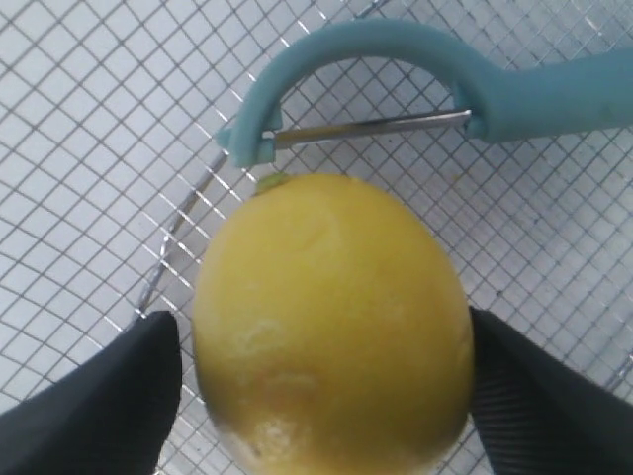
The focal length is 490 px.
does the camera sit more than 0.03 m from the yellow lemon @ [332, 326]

Yes.

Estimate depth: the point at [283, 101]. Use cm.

12.8 cm.

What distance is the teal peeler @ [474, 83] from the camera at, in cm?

12.0 cm.

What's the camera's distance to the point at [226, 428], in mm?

91 mm.

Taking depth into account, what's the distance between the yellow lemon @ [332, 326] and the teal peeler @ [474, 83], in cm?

7.3 cm.

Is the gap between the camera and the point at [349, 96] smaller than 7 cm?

No.

